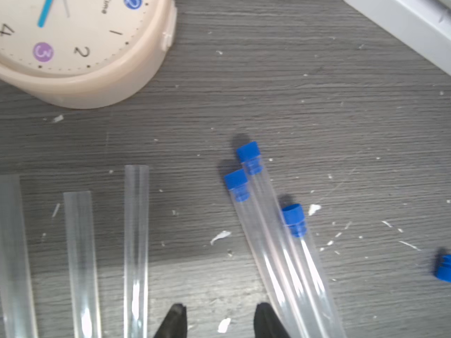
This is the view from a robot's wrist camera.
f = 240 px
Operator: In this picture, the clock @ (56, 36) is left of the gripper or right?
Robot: left
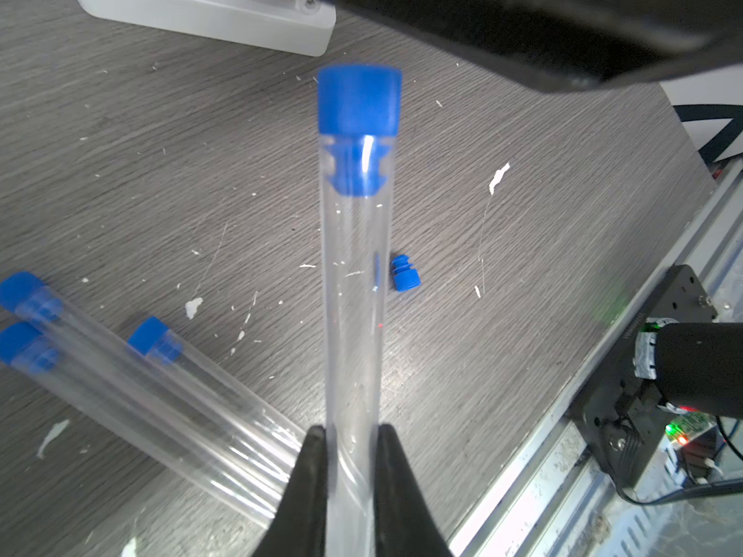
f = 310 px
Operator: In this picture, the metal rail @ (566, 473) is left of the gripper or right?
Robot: right
